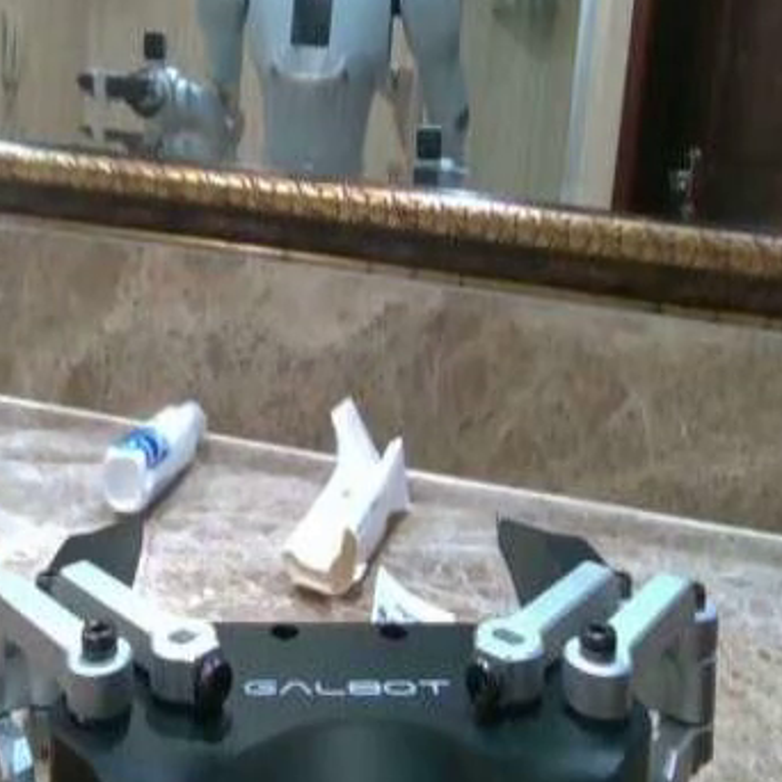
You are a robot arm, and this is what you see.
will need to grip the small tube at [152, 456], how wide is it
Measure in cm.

4.4

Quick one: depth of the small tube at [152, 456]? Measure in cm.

51.6

